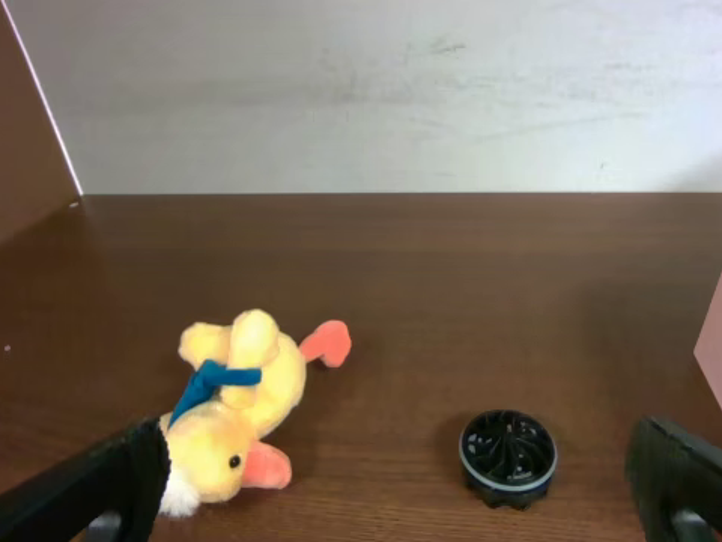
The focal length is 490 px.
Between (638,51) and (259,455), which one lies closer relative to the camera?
(259,455)

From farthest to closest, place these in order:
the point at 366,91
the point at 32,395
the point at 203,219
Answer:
the point at 203,219
the point at 366,91
the point at 32,395

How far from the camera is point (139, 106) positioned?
2.111ft

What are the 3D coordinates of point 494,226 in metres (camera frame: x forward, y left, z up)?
(0.528, -0.147, 0.049)

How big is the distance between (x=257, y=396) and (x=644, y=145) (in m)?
0.514

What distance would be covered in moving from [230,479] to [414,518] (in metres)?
0.098

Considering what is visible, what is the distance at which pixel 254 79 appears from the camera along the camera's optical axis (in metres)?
0.594

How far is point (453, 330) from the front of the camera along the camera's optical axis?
38.4 cm

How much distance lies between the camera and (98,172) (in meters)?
0.708

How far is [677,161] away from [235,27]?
1.760 ft

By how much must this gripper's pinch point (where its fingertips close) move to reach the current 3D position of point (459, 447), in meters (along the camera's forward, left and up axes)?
(0.170, -0.048, -0.064)

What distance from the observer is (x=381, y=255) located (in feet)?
1.632

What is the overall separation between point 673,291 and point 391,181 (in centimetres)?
34.9

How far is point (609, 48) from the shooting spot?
0.497 meters

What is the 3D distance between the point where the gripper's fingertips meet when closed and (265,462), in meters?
0.198

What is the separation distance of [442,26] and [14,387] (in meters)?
0.514

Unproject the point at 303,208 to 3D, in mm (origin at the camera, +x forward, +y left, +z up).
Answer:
(616, 70, 78)

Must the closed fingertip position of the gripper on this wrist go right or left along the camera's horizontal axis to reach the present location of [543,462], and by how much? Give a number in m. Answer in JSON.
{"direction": "right", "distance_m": 0.090}

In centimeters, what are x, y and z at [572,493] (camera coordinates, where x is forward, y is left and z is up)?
(25.6, -11.5, -12.1)

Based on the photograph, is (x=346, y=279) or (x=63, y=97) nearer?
(x=346, y=279)

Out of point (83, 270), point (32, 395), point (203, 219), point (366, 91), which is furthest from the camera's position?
point (203, 219)

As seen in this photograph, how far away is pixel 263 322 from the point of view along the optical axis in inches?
11.52

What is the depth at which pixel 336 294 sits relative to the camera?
44.6 cm

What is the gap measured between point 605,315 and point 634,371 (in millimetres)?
64

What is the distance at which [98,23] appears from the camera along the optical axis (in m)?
0.602

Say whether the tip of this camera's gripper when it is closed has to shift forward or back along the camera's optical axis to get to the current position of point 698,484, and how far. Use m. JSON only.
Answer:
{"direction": "back", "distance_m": 0.026}

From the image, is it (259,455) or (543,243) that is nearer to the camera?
(259,455)
